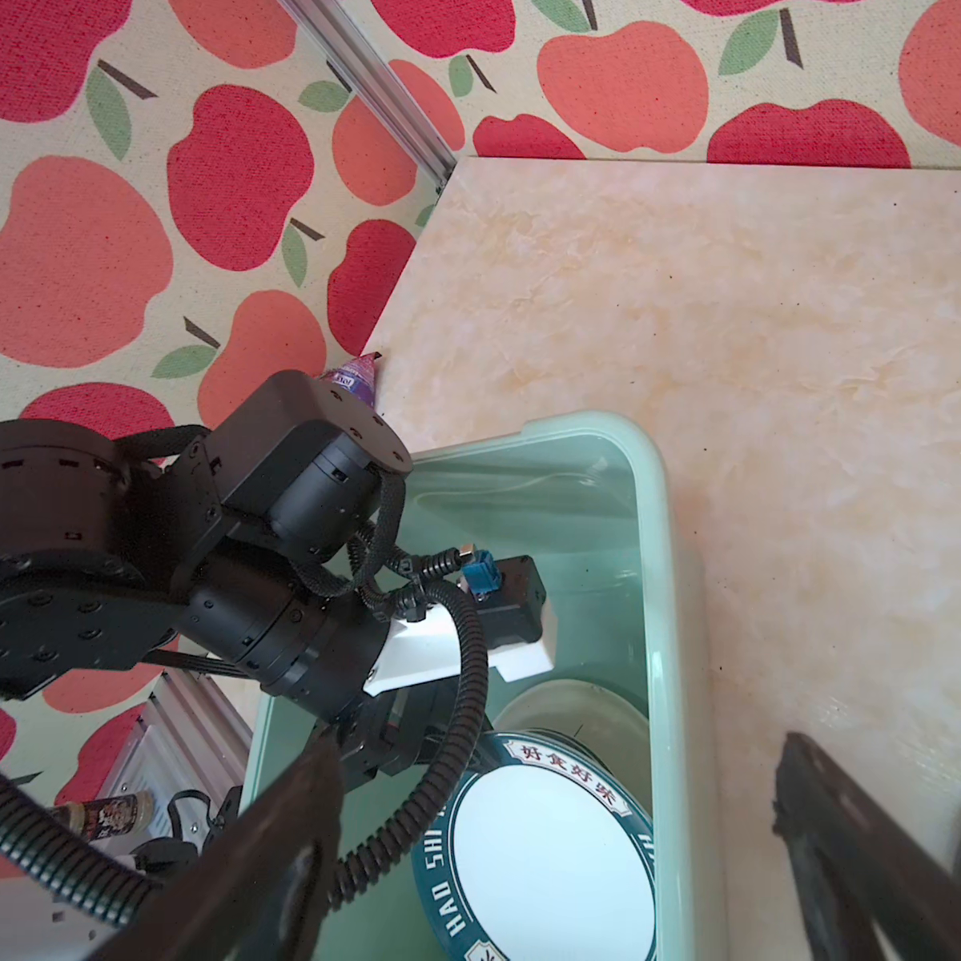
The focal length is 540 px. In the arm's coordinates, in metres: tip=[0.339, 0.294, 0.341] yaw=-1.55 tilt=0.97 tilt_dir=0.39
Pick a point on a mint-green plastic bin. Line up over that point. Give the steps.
Mint-green plastic bin: at (573, 475)
Going straight down, the gripper lands at: (775, 736)
Gap right in the picture ≈ -0.080 m
Gap up in the picture ≈ 0.136 m
Picture right, in the arm's axes = (cos(yaw), sin(yaw)) = (cos(-1.55), sin(-1.55)) = (0.021, -1.000)
Picture up, in the arm's axes = (-sin(yaw), cos(yaw)) = (1.000, 0.021)
Move = gap right · picture right + gap up · picture up = -0.080 · (0.021, -1.000) + 0.136 · (1.000, 0.021) = (0.134, 0.083) m
New position = tip + move = (0.339, 0.294) + (0.134, 0.083) = (0.473, 0.377) m
Length of the move = √(0.134² + 0.083²) = 0.158 m
Lined up before the move (within 0.02 m)? 0.158 ≥ 0.02, so no
